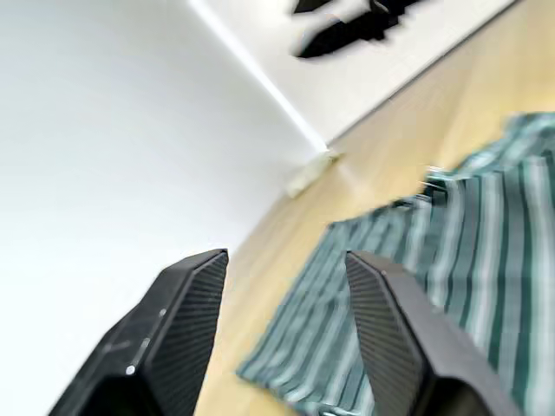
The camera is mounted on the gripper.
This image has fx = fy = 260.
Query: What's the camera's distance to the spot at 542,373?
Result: 131 millimetres
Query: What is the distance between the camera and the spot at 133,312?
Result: 60 millimetres
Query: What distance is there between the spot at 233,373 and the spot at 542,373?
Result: 317 millimetres
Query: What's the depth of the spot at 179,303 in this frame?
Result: 63 millimetres
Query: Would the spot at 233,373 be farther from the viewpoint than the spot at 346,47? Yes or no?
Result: yes
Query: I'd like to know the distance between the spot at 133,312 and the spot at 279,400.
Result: 248 millimetres
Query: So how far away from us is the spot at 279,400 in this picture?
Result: 255 millimetres
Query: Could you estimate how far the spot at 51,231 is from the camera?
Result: 590 millimetres
